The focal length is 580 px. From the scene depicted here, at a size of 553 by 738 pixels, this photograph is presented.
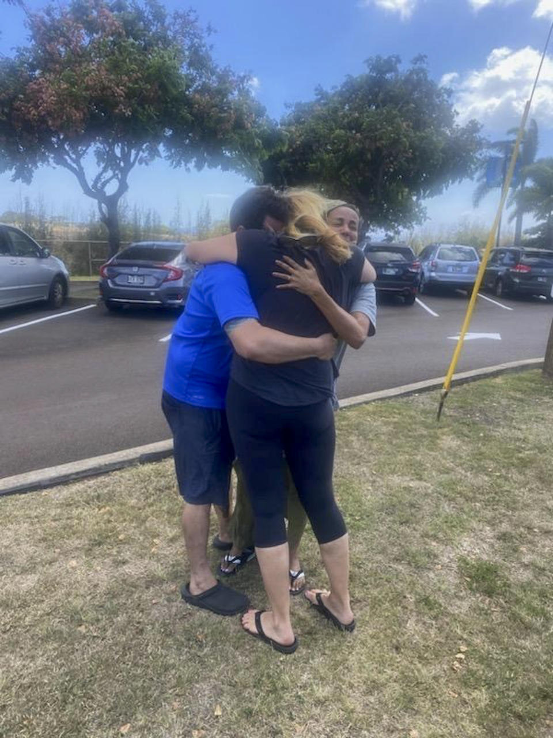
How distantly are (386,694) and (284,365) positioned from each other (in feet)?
4.23

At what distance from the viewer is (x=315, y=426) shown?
218 cm

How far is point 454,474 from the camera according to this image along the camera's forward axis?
4047 mm

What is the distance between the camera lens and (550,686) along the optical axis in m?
2.24

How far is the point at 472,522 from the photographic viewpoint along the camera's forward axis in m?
3.42

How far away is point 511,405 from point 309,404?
409 cm

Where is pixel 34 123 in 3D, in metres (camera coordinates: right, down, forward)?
(-5.36, -5.44, 12.89)

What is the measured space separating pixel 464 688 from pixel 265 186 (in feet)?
6.85

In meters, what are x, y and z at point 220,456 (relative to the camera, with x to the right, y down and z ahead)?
(-0.24, 0.38, 2.53)

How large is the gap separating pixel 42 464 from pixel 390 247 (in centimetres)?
1330

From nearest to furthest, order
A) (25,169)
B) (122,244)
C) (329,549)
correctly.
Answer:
1. (329,549)
2. (25,169)
3. (122,244)

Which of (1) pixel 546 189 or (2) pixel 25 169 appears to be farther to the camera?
(1) pixel 546 189

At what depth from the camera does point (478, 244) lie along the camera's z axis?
34938 millimetres

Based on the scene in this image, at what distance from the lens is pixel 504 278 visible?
1841 centimetres

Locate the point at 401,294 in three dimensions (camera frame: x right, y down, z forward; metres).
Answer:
(3.29, -1.97, 15.32)

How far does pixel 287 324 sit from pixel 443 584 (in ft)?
5.38

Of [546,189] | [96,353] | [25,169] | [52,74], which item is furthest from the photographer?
[546,189]

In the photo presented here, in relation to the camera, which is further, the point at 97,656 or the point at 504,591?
the point at 504,591

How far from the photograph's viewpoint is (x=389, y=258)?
15492 mm

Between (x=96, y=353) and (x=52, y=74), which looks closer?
(x=96, y=353)

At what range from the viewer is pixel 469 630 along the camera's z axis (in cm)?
253

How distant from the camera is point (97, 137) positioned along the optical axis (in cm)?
1372

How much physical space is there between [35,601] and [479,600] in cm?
204
